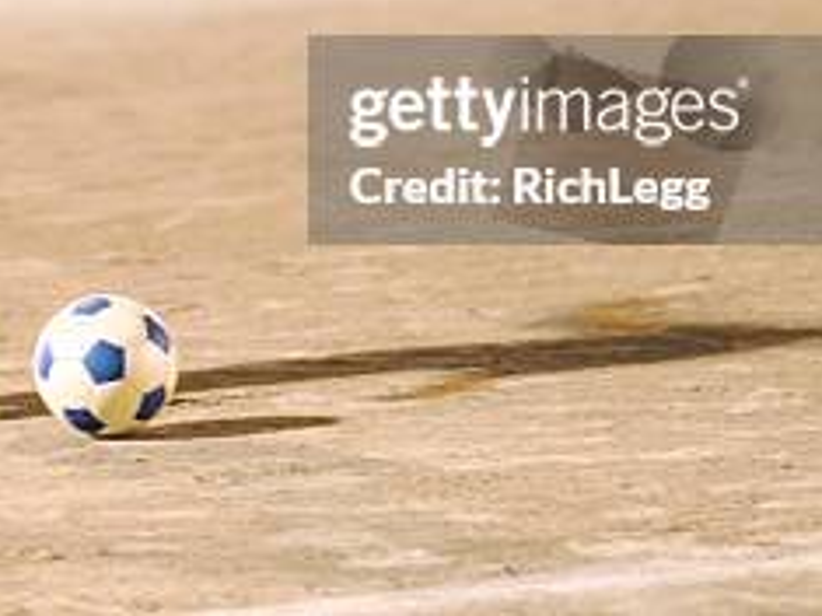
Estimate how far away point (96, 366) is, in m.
6.844
